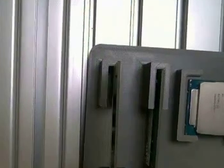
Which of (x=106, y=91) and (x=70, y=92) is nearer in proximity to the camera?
(x=106, y=91)

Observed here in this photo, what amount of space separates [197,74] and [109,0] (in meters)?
0.10

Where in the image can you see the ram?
(113,118)

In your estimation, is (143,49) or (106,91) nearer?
(106,91)

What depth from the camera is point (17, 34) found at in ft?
0.69

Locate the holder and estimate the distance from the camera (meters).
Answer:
(131, 131), 0.210 meters

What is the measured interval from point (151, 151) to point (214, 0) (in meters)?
0.14

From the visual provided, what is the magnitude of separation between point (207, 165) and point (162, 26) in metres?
0.12

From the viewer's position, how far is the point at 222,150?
22.0cm

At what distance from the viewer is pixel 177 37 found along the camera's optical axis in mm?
229

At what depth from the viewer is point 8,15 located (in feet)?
0.69

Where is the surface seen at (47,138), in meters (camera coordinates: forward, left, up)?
(0.211, 0.054, -0.046)

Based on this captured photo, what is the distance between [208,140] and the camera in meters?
0.22

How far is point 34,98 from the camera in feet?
0.69

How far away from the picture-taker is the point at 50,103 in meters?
0.21

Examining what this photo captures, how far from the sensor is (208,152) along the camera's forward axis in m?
0.22

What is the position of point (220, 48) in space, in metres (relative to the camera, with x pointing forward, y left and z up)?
(0.234, -0.095, 0.031)

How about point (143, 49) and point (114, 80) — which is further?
point (143, 49)

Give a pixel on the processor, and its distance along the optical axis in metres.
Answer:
(220, 108), 0.206 metres

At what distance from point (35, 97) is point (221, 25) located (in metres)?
0.17
